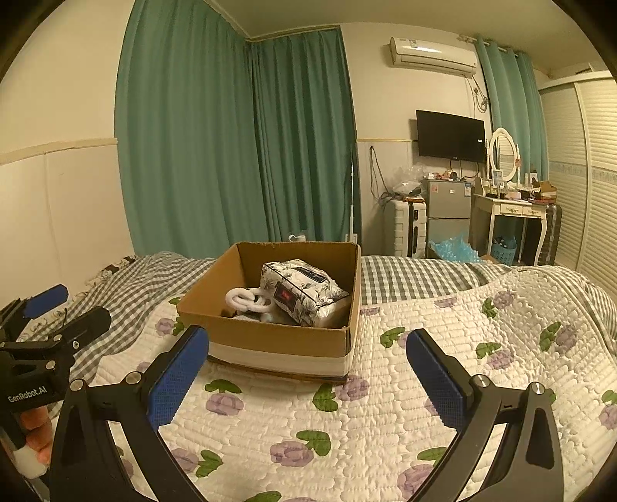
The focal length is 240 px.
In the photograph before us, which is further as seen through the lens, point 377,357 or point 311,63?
point 311,63

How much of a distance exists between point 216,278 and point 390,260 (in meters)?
0.375

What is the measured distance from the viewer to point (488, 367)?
0.738 feet

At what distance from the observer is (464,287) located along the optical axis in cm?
39.4

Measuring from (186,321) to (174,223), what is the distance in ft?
3.245

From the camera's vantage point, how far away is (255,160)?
1997 mm

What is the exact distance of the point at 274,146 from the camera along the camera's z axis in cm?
205.2

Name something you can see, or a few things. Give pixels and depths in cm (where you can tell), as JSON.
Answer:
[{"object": "dressing table", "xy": [509, 208]}, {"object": "patterned soft pack", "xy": [301, 291], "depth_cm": 29.1}, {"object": "quilted floral bedspread", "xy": [386, 425], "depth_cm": 20.3}, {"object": "small fridge", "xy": [449, 212], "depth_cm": 158.5}]

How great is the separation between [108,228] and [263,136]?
173.9 centimetres

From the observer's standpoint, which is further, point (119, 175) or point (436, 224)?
point (436, 224)

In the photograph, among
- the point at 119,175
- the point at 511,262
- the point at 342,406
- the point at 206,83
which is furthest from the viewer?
the point at 511,262

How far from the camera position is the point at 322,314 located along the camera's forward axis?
0.907 ft

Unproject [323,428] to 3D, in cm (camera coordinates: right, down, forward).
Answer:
(1.9, 18.8, 21.6)

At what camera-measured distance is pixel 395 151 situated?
1.849 m

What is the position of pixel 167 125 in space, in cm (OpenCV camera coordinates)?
(-70.2, -66.7, 90.4)

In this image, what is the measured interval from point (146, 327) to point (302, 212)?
6.527ft

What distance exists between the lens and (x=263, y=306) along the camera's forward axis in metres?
0.318

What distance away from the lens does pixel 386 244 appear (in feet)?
6.591
